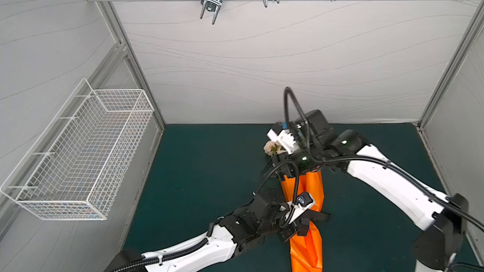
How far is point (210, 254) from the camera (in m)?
0.525
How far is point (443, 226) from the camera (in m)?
0.449
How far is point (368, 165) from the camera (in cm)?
53.6
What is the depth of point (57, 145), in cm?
65.0
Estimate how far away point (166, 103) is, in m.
1.177
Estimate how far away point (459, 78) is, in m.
1.041
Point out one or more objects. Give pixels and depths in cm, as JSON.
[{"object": "white wire basket", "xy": [77, 168], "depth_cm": 69.6}]
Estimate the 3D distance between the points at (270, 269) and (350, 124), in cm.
71.7
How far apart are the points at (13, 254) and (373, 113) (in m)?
1.245
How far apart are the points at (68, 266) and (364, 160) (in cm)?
78.5
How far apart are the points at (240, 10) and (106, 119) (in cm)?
52.9
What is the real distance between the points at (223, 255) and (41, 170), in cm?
44.8
